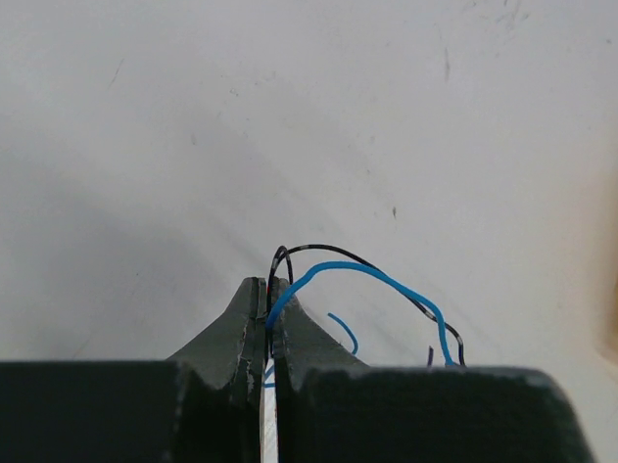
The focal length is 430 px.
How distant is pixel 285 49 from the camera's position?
0.270 m

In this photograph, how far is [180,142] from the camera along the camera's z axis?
23.7 cm

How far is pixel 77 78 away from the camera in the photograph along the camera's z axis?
22.6cm

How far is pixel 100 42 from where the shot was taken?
23.4 cm

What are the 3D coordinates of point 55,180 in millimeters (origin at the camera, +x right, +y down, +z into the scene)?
(-133, -27, 212)

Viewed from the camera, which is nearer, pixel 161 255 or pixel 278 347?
pixel 278 347

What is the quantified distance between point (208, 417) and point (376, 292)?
0.715ft

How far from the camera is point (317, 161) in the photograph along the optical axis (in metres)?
0.261

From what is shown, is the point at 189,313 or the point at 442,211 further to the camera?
the point at 442,211

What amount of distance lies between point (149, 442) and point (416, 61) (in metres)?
0.314

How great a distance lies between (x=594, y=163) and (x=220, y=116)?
0.277 m

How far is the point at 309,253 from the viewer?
0.247m

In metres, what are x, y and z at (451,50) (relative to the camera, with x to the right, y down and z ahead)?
(0.101, -0.129, 0.312)

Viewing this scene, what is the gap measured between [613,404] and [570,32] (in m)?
0.280

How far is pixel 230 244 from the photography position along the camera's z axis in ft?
0.768

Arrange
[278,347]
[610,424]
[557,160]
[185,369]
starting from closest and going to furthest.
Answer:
[185,369]
[278,347]
[610,424]
[557,160]

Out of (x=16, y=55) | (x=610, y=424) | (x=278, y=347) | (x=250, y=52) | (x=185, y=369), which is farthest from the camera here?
(x=610, y=424)

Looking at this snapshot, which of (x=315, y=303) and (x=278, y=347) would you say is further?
(x=315, y=303)

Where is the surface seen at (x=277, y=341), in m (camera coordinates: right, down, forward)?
(-0.007, 0.023, 0.090)

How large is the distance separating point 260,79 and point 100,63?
0.093 meters

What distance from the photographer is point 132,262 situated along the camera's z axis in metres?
0.216

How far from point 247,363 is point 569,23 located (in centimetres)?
40.3

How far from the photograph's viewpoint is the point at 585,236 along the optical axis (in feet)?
1.033
